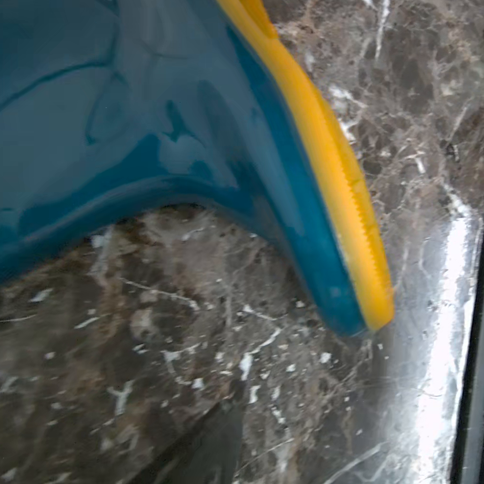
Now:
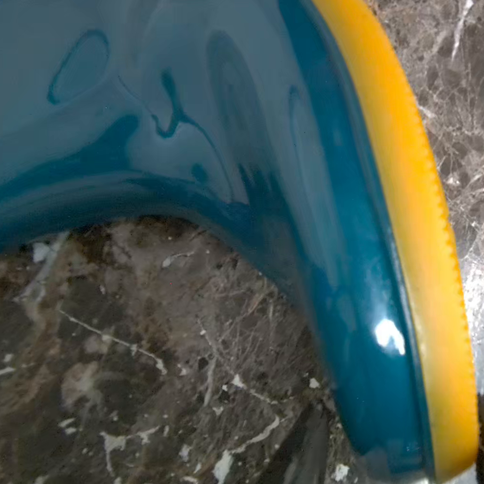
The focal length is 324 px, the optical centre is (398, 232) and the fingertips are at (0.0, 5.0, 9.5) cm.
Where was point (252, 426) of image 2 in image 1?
[262, 336]
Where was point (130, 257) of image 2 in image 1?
[160, 236]
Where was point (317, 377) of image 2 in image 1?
[301, 299]
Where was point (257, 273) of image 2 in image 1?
[250, 236]
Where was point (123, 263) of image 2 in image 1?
[156, 241]
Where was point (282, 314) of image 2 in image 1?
[272, 261]
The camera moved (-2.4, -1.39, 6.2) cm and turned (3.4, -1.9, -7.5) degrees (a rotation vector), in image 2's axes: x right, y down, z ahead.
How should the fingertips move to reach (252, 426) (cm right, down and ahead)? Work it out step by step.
Same point in image 1: (262, 336)
Lens distortion: small
With the camera's turn undone = (262, 336) rotated by (-3.4, 1.9, 7.5) degrees = (258, 338)
Shift in y = 338 - 426 = -88 px
Pixels from centre = 338 - 232 = 106 px
Depth = (focal length * move down - pixels from centre * move ahead) / shift = (324 * (-1.39) - 106 * 6.2) / (-88) = (-450.36 - 657.2) / (-88) = -1107.56 / (-88) = 12.6 cm
Right of the camera ≈ -5.7 cm
Down from the camera ≈ 7.1 cm
From the fingertips = (right, down, depth) - fingertips = (-5.7, 7.1, 12.6) - (0.0, 5.0, 9.5) = (-5.7, 2.1, 3.1) cm
Between the fingers? no
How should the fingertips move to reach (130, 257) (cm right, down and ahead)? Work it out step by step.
Same point in image 1: (160, 236)
Lens distortion: small
With the camera's turn undone = (160, 236) rotated by (-3.4, 1.9, 7.5) degrees = (176, 225)
Shift in x = 176 - 130 = 46 px
Pixels from centre = 176 - 398 = -222 px
Depth = (focal length * move right - pixels from centre * move ahead) / shift = (324 * (-2.4) - (-222) * 6.2) / 46 = (-777.6 - (-1376.4)) / 46 = 598.8 / 46 = 13.0 cm
Right of the camera = (x - centre x) * depth / focal length = (130 - 398) * 13.0 / 324 = -10.8 cm
Down from the camera = (y - centre y) * depth / focal length = (257 - 232) * 13.0 / 324 = 1.0 cm
From the fingertips = (right, down, depth) - fingertips = (-10.8, 1.0, 13.0) - (0.0, 5.0, 9.5) = (-10.8, -4.0, 3.5) cm
Between the fingers? no
